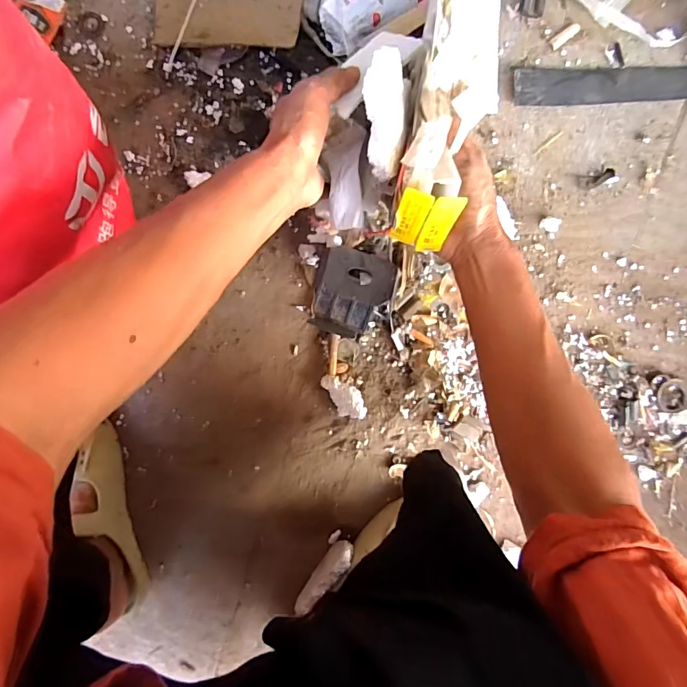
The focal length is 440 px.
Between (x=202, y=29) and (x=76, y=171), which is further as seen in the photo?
(x=202, y=29)

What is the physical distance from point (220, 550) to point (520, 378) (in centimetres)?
41.9

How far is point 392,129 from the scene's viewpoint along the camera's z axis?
32.6 centimetres

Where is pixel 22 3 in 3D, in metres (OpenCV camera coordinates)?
(-0.329, -0.350, 0.454)

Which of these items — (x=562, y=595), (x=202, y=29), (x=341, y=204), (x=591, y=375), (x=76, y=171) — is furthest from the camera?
(x=591, y=375)

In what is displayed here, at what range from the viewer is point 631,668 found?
0.183 meters

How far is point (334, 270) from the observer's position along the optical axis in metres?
0.435

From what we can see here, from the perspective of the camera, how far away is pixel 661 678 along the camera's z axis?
0.582ft

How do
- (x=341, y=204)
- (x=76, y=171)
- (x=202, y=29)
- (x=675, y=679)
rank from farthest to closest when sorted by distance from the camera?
(x=202, y=29) > (x=341, y=204) > (x=76, y=171) > (x=675, y=679)

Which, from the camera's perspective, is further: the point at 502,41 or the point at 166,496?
the point at 166,496

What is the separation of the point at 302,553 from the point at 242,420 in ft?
0.582

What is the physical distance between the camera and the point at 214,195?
0.269 meters

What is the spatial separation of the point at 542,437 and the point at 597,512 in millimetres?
54

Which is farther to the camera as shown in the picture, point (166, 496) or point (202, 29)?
point (166, 496)

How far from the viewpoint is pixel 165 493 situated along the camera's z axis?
52.4 cm

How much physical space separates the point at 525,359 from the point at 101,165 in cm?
34.5

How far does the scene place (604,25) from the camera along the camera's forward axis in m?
0.442

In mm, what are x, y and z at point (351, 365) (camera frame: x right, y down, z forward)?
(10, 25, 503)

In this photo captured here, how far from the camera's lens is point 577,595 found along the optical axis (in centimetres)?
22.6

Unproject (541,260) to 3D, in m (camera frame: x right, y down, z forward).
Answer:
(0.225, -0.094, 0.489)

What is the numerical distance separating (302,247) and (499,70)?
11.15 inches

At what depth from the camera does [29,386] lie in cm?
18.7

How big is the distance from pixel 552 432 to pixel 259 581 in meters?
0.415
